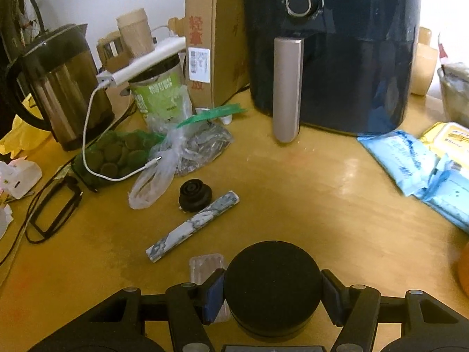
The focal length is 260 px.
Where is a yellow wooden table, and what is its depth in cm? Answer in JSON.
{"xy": [329, 207], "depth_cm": 28.6}
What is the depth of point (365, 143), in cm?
34.5
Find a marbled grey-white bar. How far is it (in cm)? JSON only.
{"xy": [193, 230], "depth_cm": 27.0}
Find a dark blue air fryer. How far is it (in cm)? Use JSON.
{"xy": [333, 50], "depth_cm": 26.6}
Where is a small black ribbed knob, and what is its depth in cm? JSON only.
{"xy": [195, 193], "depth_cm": 28.5}
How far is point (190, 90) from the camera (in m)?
0.395
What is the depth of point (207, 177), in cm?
33.1
